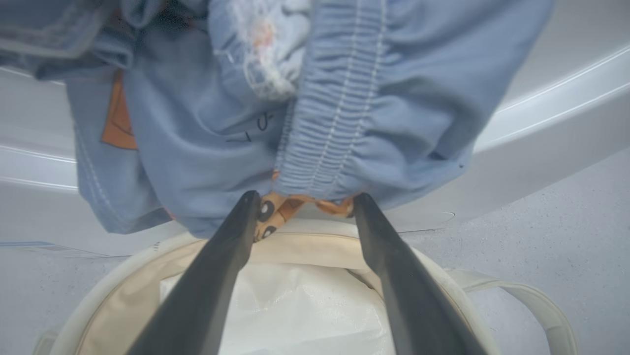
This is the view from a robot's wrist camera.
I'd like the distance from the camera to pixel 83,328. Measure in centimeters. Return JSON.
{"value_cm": 18.6}
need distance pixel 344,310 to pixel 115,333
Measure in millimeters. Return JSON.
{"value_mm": 218}
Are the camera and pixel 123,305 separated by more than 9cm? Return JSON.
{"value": true}
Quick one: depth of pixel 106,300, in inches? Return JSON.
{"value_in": 7.9}
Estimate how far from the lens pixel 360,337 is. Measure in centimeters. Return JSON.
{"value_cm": 26.1}
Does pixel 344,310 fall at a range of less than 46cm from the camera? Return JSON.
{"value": true}
